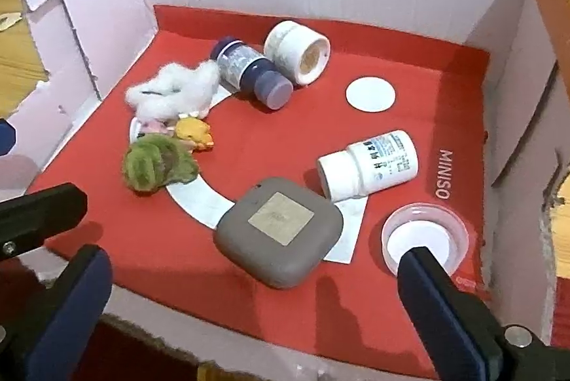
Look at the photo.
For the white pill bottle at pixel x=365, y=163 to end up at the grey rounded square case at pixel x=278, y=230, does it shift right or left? left
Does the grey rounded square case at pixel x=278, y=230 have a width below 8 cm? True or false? true
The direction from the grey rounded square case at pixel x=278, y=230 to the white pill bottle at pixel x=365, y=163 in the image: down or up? up
